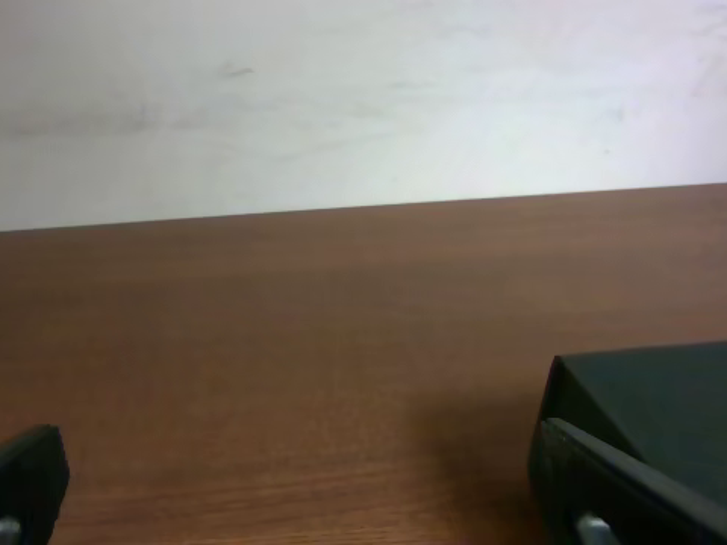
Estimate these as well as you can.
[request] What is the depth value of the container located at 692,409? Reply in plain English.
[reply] It's roughly 21.2 centimeters from the lens.
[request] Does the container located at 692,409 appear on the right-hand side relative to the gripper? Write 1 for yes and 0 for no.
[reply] 1
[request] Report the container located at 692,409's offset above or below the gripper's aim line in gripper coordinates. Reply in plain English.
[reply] You'd move 7.4 centimeters down.
